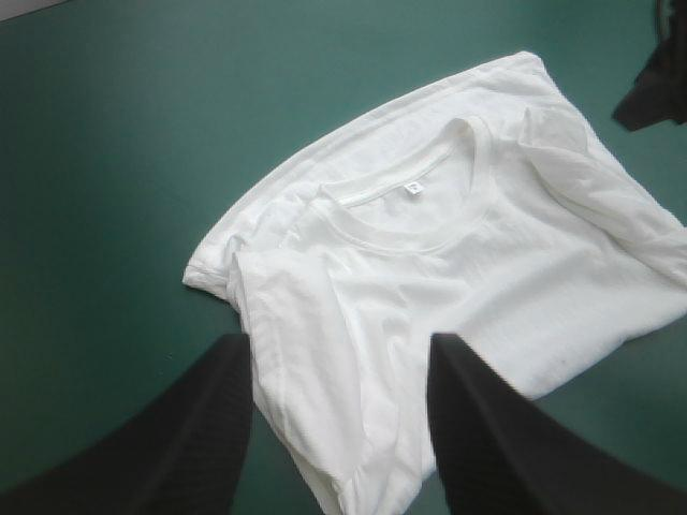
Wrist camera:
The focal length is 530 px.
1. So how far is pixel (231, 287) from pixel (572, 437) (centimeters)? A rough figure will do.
~39 cm
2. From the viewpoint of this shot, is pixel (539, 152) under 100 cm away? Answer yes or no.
yes
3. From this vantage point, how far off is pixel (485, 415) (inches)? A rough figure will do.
~3 in
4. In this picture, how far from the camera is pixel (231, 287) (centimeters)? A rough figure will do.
~44 cm
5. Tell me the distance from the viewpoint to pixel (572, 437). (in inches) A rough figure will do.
~3 in
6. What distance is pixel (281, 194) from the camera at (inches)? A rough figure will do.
~19 in
